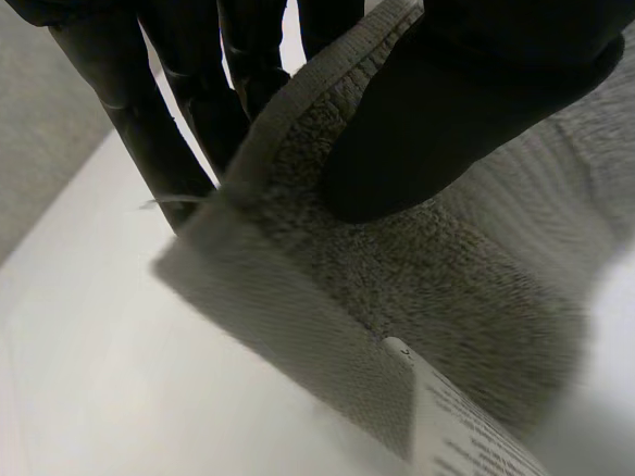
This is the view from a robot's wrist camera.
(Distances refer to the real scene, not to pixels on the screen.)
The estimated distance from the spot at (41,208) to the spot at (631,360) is 689 mm.
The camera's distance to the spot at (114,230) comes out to 451 mm.
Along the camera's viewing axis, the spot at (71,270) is 463 mm out.
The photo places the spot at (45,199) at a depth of 607 mm.
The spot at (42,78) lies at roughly 558 mm from the camera.
